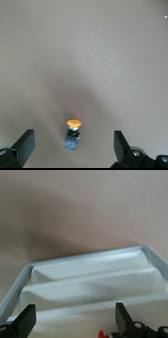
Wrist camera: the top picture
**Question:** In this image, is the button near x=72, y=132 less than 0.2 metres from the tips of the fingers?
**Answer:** No

